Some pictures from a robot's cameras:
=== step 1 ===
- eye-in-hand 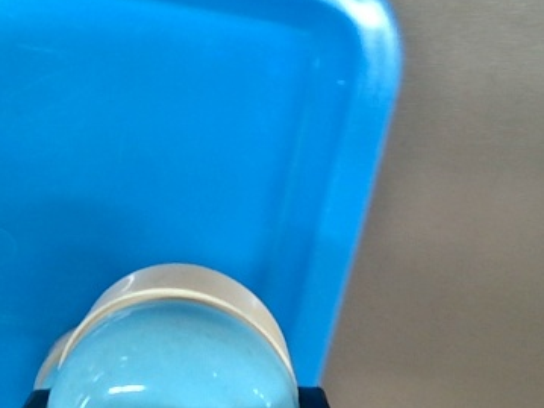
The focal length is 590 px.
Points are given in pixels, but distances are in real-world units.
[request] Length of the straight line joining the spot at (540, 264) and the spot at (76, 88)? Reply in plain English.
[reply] Best guess: 20.2 centimeters.
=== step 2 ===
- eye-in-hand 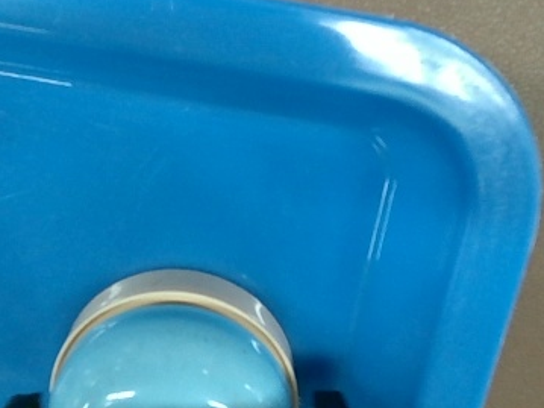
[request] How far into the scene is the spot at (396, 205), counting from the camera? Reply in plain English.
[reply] Approximately 14.6 centimeters.
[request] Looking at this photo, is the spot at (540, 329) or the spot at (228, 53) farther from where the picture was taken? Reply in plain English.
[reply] the spot at (540, 329)
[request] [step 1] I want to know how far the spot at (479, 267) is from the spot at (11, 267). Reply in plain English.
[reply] My estimate is 19.7 centimeters.
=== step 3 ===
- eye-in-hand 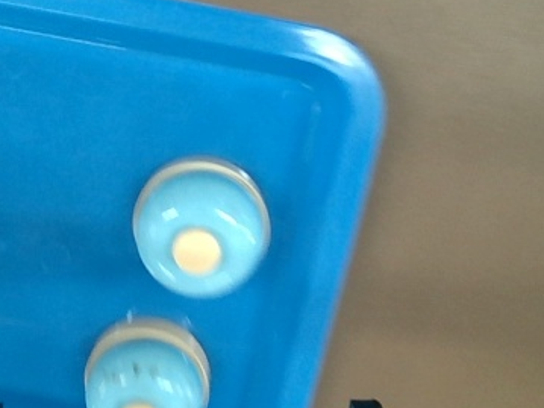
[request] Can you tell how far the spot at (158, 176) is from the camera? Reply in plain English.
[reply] Close to 27.2 centimeters.
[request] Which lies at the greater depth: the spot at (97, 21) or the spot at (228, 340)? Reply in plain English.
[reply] The spot at (228, 340) is farther.
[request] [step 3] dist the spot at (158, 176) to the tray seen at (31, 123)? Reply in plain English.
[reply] I'd say 6.7 centimeters.
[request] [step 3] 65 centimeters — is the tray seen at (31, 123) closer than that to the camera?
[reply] Yes.
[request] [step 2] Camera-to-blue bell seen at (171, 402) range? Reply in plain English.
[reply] It's roughly 12.1 centimeters from the lens.
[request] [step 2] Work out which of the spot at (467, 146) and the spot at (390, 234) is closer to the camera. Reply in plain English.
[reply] Should be the spot at (467, 146).
